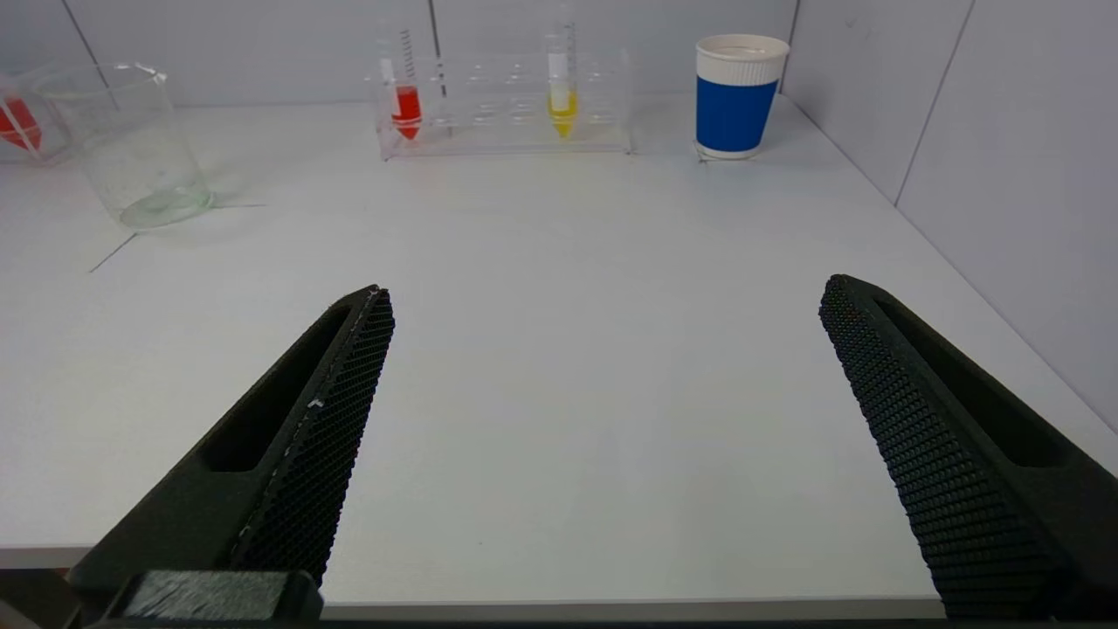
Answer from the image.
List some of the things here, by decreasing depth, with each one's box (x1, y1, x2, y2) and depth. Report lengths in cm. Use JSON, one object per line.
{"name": "clear test tube rack", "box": [367, 9, 632, 161], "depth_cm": 58.1}
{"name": "red object", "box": [392, 86, 422, 140], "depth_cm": 52.9}
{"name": "test tube", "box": [380, 24, 422, 140], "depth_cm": 49.0}
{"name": "test tube", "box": [545, 0, 578, 139], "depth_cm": 48.5}
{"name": "blue paper cup", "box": [696, 34, 790, 159], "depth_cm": 46.2}
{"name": "clear glass beaker", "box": [35, 64, 213, 230], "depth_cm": 41.9}

